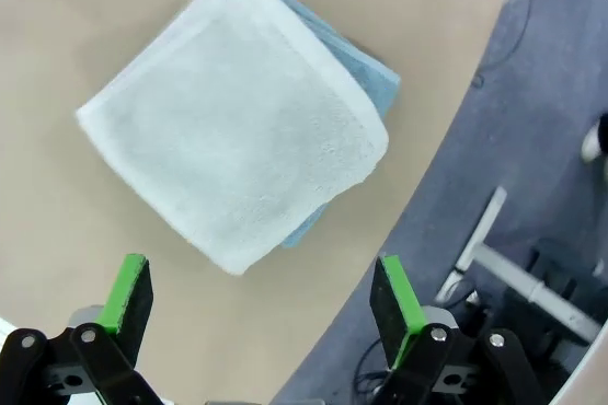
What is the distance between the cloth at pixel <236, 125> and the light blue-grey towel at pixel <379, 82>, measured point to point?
approximately 12.8cm

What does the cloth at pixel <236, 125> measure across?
approximately 18.1cm

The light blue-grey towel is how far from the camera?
approximately 32.6cm

